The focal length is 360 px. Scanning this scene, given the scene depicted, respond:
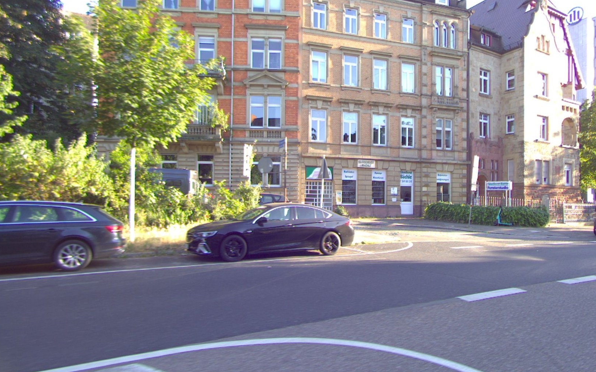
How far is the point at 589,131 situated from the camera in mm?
37266

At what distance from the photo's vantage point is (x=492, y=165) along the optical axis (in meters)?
29.2

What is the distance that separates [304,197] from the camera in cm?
2898

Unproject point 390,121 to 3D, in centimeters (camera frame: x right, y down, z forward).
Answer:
(680, -460, 2631)

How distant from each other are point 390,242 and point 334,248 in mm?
3318

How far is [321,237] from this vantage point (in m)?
10.2

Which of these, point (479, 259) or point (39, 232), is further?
point (479, 259)

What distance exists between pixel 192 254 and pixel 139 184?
6255 millimetres

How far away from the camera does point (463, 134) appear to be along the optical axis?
2774cm

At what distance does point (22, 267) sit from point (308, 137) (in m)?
18.4

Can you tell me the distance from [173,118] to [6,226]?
4.95 m

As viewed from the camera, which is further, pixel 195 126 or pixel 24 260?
pixel 195 126

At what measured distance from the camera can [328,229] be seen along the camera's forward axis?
34.8 ft

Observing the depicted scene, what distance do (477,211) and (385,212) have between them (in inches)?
241

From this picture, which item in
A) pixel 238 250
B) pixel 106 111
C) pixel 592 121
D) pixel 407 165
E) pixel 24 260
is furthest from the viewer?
pixel 592 121

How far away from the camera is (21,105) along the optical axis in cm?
2497

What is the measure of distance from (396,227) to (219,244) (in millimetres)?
12158

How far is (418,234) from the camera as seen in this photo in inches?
613

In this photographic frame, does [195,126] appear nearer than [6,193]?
No

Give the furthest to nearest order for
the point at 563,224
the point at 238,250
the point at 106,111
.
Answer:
the point at 563,224 > the point at 106,111 > the point at 238,250

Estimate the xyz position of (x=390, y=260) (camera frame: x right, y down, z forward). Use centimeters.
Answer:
(230, 179, 885)

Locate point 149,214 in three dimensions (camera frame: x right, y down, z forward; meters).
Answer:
(-5.86, 1.07, 14.52)

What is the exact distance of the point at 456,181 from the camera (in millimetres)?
27404
